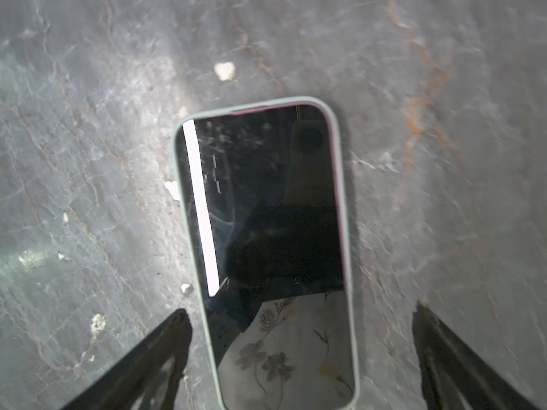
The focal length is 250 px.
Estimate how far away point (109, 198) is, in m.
0.125
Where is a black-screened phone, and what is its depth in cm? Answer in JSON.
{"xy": [266, 220], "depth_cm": 11.6}
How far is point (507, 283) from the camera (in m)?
0.130
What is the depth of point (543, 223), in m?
0.126
